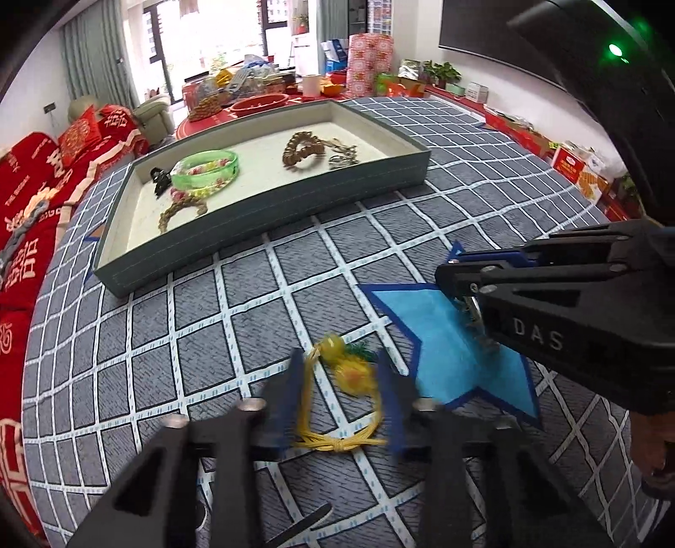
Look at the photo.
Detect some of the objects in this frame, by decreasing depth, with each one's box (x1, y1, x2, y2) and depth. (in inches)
white cup: [302, 75, 322, 97], 31.2 in
red tray: [230, 93, 289, 117], 26.3 in
brown hair scrunchie: [282, 132, 325, 167], 8.8 in
black hair clip: [150, 167, 172, 198], 8.7 in
brown hair scrunchie: [158, 196, 208, 234], 8.0 in
green bracelet: [171, 150, 239, 198], 7.8 in
shallow rectangular tray: [94, 100, 430, 297], 5.2 in
yellow hair tie: [296, 335, 386, 452], 4.7 in

